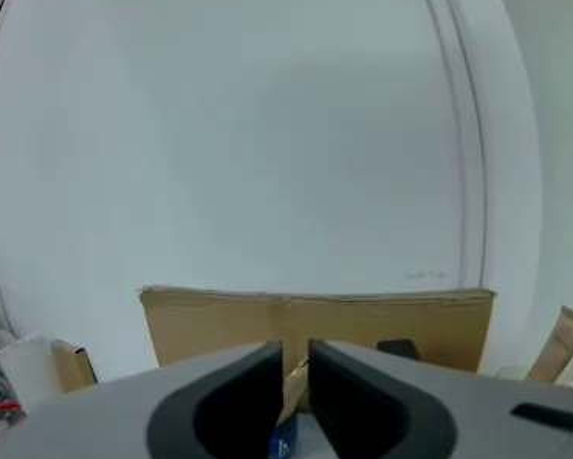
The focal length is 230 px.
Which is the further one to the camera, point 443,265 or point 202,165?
point 202,165

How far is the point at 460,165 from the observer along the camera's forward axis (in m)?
0.280

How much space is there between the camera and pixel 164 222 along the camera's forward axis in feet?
1.314

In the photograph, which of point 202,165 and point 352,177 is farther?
point 202,165

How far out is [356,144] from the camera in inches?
12.28

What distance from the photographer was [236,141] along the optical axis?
1.152 ft

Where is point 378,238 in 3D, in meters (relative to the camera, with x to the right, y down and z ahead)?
(0.132, 0.012, 0.321)

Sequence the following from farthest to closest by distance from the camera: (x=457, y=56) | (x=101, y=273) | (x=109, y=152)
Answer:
(x=101, y=273)
(x=109, y=152)
(x=457, y=56)

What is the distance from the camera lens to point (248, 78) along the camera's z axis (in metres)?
0.333

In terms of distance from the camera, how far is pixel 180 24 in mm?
344

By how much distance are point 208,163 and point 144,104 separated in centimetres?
19.8

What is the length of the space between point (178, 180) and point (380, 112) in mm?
342

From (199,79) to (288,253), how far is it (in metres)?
0.334

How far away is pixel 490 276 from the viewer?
0.881 feet

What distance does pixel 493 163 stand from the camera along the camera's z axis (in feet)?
0.830

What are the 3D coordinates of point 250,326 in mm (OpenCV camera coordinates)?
(-59, 156, 358)

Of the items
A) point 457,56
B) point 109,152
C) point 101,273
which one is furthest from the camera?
point 101,273

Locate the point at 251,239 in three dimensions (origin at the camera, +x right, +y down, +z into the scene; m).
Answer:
(-0.055, 0.016, 0.365)

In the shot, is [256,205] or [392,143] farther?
[256,205]

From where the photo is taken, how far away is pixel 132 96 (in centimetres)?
38.6

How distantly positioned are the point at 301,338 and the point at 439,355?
0.211m

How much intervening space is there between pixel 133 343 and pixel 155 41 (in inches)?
26.29

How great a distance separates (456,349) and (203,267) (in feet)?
1.397
